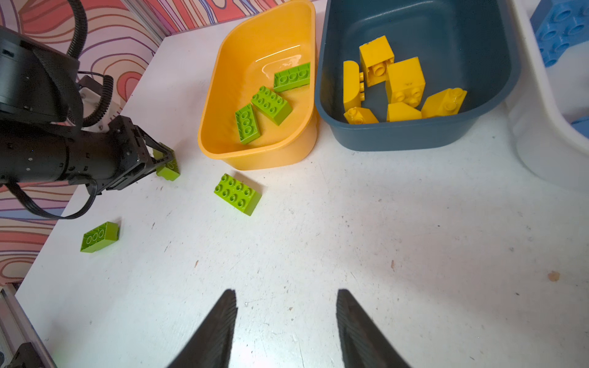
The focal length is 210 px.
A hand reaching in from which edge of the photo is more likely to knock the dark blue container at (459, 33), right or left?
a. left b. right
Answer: b
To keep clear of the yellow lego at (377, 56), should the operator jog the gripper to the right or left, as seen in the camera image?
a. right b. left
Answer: b
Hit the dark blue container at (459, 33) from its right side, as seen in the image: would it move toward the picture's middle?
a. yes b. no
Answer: a
